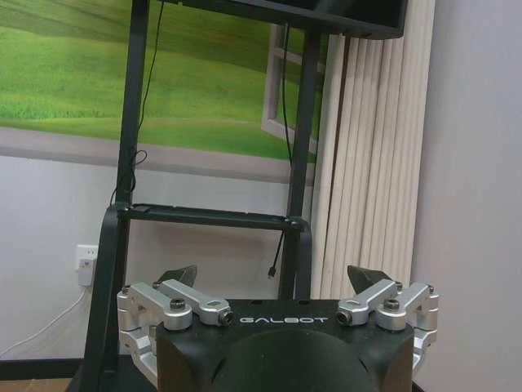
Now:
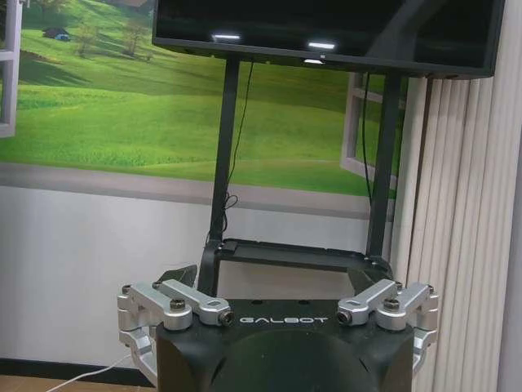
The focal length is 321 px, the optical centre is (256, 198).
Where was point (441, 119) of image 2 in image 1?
[357, 81]
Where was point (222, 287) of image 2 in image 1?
[133, 258]
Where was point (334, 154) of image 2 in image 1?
[255, 116]
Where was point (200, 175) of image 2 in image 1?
[105, 133]
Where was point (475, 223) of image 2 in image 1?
[387, 184]
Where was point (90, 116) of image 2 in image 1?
out of view
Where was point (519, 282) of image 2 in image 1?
[424, 239]
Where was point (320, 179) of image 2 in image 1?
[240, 141]
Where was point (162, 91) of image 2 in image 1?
[56, 31]
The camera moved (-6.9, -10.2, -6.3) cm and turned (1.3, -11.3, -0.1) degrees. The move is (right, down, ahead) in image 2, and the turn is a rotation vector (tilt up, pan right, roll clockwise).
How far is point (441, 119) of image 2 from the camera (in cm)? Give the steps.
Same point in image 1: (357, 81)
Lens distortion: small
Corrected for the turn = (357, 81) rotated by (-1.3, 11.3, 0.1) degrees = (431, 80)
Parallax in y = 80 - 119 = -39 px
Pixels from centre = 80 - 198 = -118 px
Depth = (focal length * move down - pixels from centre * move ahead) / parallax = (321 * (-10.2) - (-118) * (-6.3)) / (-39) = (-3274.2 - 743.4) / (-39) = -4017.6 / (-39) = 103.0 cm
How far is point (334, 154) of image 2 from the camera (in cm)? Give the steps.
Same point in image 1: (255, 116)
Lens distortion: small
Corrected for the turn = (255, 116) rotated by (-1.3, 11.3, 0.1) degrees = (319, 122)
Parallax in y = 122 - 154 = -32 px
Pixels from centre = 122 - 198 = -76 px
Depth = (focal length * move down - pixels from centre * move ahead) / parallax = (321 * (-10.2) - (-76) * (-6.3)) / (-32) = (-3274.2 - 478.8) / (-32) = -3753 / (-32) = 117.3 cm
